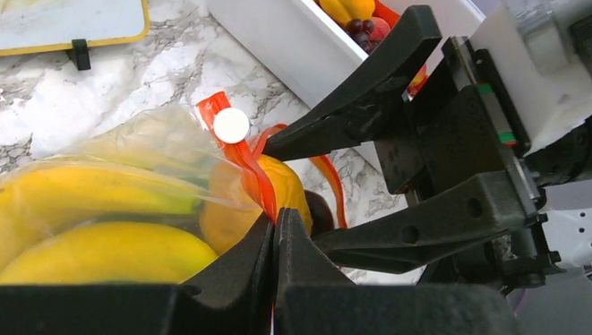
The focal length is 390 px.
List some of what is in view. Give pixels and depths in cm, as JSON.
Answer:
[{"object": "red-orange zipper", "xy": [241, 158], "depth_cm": 17.0}]

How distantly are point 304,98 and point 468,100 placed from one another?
39.6cm

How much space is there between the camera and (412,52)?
171 mm

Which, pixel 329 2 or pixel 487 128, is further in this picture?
pixel 329 2

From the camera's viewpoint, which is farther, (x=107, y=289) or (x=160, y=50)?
(x=160, y=50)

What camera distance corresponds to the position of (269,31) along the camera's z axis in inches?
19.24

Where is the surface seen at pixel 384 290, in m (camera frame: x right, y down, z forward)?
(0.008, 0.010, 0.033)

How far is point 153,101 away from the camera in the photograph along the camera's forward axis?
445 millimetres

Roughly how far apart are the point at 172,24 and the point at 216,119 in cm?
39.3

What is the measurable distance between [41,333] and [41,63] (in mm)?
459

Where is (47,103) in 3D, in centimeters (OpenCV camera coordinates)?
(-24.9, -6.4, 38.7)

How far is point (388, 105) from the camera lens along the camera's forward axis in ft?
0.680

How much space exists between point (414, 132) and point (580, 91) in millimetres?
82

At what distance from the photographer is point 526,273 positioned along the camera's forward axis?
1.519 feet

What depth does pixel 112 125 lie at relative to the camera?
16.17 inches

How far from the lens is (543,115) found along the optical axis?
0.462 ft

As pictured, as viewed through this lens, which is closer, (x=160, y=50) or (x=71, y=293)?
(x=71, y=293)

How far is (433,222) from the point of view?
0.160 metres
